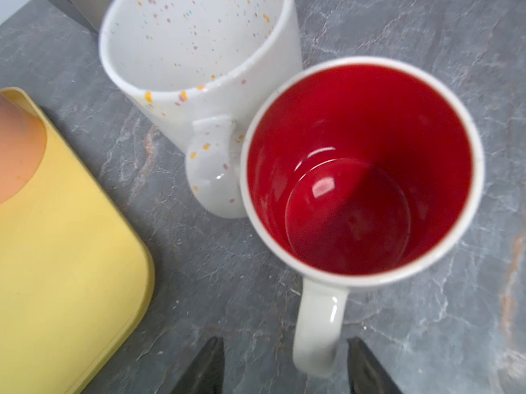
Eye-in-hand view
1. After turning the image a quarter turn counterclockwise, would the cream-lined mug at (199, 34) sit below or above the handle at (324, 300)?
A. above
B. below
B
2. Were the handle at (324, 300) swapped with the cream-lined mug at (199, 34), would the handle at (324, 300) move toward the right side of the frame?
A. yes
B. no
B
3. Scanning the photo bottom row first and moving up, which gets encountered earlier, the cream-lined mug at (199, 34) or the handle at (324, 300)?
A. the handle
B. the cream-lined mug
A
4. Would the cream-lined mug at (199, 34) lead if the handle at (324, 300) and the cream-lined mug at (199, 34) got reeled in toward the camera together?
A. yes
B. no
B
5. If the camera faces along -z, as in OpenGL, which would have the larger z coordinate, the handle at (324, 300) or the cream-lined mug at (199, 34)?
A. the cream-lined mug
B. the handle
B
